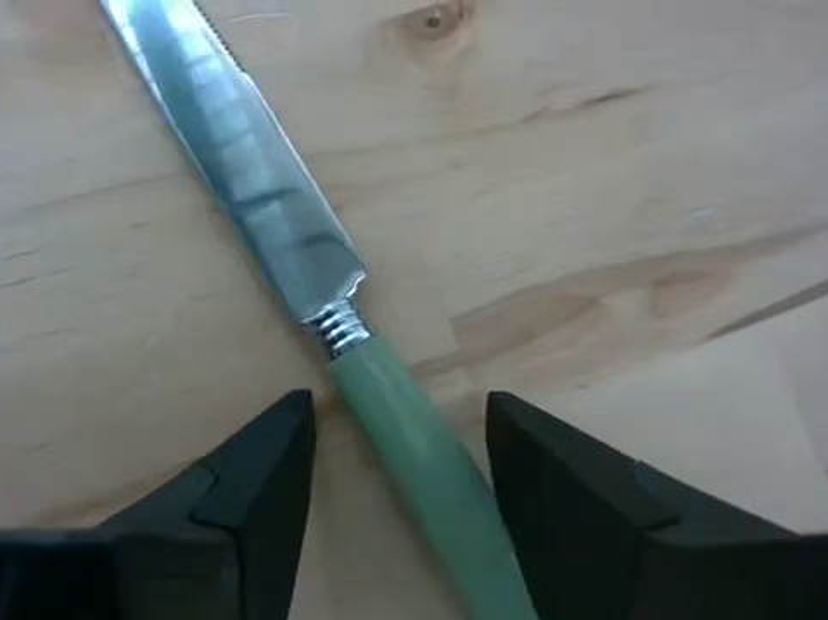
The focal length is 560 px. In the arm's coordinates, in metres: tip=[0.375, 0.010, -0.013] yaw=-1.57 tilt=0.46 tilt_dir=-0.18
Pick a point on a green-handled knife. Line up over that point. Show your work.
Green-handled knife: pixel (417, 453)
Spot straight below the gripper: (400, 413)
Offset right in the picture ≈ 0.001 m
Offset up in the picture ≈ -0.007 m
Picture right, in the arm's axes = (cos(yaw), sin(yaw)) = (cos(-1.57), sin(-1.57)) = (0.001, -1.000)
Picture up, in the arm's axes = (-sin(yaw), cos(yaw)) = (1.000, 0.001)
Move = offset right × picture right + offset up × picture up = 0.001 × (0.001, -1.000) + (-0.007) × (1.000, 0.001) = (-0.007, -0.001) m
Goal = tip + move = (0.375, 0.010) + (-0.007, -0.001) = (0.368, 0.009) m
Length of the move = √((-0.007)² + (-0.001)²) = 0.007 m
Lined up before the move (within 0.02 m)? 0.007 < 0.02, so yes
